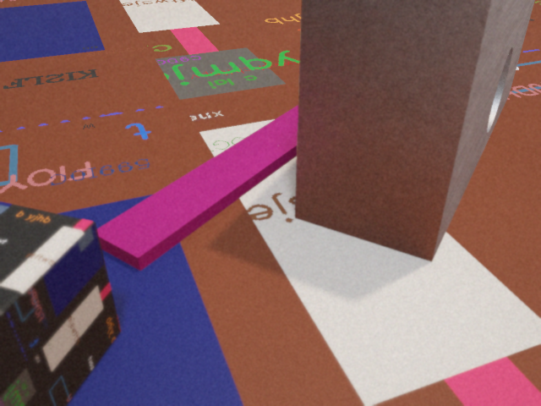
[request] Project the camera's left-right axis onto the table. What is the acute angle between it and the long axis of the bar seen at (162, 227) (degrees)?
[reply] 55
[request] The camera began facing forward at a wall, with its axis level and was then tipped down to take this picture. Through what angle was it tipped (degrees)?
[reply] 34
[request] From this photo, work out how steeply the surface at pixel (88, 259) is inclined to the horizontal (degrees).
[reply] 90
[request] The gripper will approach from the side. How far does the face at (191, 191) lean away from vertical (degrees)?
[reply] 90
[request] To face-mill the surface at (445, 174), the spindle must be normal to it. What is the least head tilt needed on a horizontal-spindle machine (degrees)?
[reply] 0
